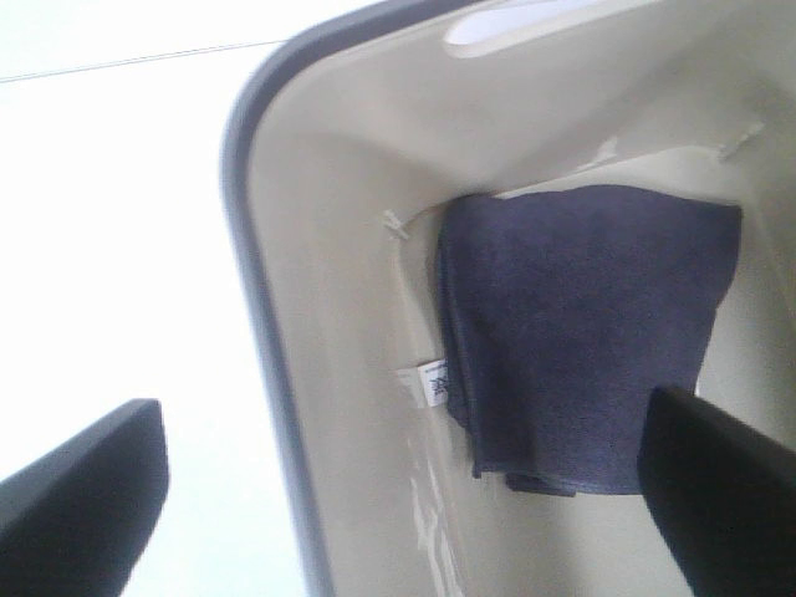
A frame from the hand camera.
How much lateral travel brings the tool tip in line with the folded dark blue-grey towel seen at (585, 330)?
Answer:
Around 10.4 centimetres right.
